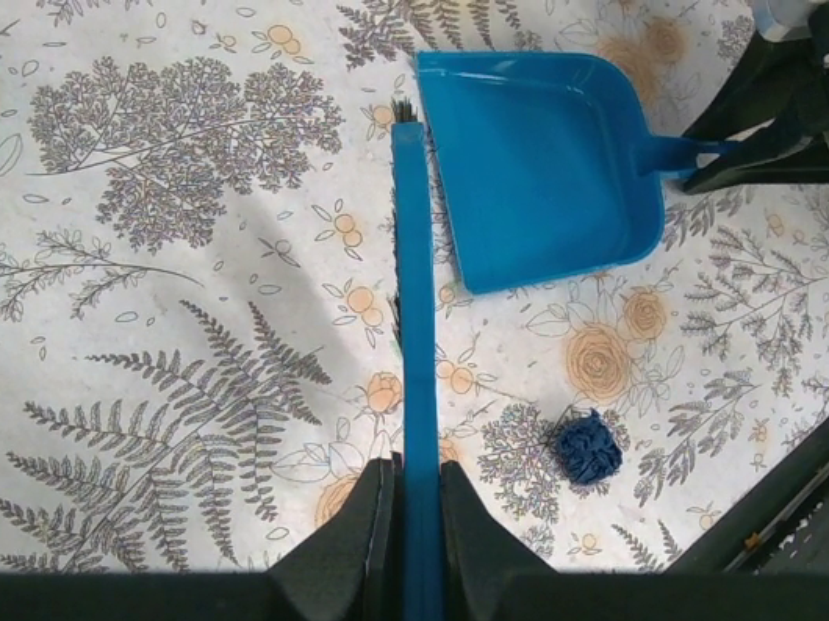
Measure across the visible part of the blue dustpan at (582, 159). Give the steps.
True span ≈ 11.6 cm
Edge pixels: (562, 54), (604, 267)
Span in the image = √((604 - 562)² + (267 - 54)²) = 217 px
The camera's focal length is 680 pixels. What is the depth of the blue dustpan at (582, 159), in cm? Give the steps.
Depth = focal length × true span / span in the image = 680 × 11.6 / 217 = 36.4 cm
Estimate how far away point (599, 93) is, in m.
0.36
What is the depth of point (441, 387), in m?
0.32
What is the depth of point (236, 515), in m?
0.28
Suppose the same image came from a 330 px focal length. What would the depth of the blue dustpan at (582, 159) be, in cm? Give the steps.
Depth = focal length × true span / span in the image = 330 × 11.6 / 217 = 17.6 cm
